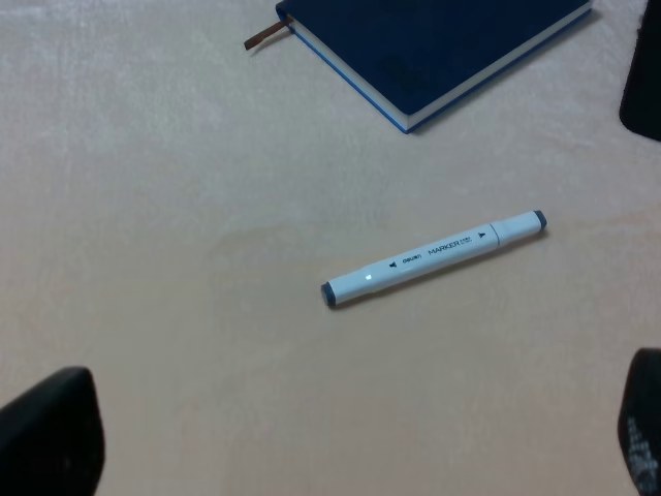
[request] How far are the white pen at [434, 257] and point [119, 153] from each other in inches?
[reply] 8.6 in.
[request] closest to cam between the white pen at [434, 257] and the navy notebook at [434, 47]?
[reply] The white pen.
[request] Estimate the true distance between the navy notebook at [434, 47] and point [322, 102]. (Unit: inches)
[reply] 3.7 in.
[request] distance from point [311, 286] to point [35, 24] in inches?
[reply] 11.9 in.
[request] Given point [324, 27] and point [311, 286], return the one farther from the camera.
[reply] Point [324, 27].
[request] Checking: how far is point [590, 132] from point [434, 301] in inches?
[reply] 7.1 in.
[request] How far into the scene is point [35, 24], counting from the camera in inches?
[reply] 18.8 in.
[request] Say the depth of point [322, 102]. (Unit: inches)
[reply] 17.7 in.
